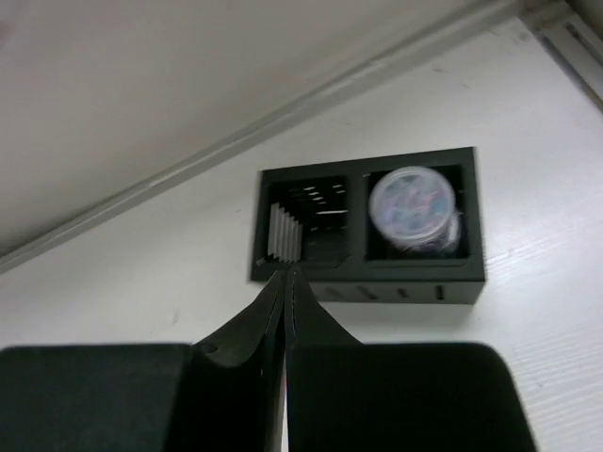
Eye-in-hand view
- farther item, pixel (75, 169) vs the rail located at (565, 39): Pixel (75, 169).
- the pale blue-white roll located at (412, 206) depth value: 283 mm.
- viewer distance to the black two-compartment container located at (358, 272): 290 mm.
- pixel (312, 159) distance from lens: 493 mm.
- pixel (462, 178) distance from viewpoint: 288 mm.
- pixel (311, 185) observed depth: 346 mm.
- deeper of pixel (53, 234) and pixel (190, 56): Pixel (53, 234).
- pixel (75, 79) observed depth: 411 mm.
